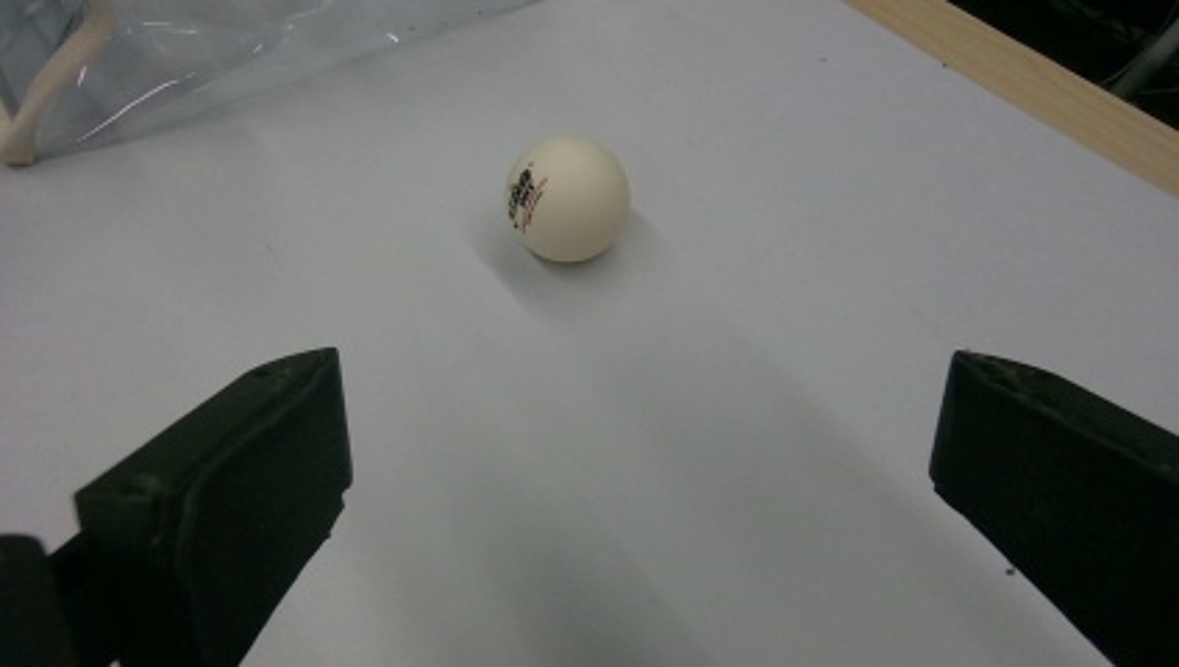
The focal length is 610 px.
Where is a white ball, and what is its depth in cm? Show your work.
Position in the image: (565, 198)
Opposite edges: (507, 198), (629, 198)
Apparent size = 629 - 507 = 122 px
Actual size: about 3.7 cm
Distance = focal length * actual size / apparent size = 610 * 3.7 / 122 = 18.5 cm
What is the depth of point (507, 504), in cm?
15.9
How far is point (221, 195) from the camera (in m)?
0.209
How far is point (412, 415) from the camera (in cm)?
17.0
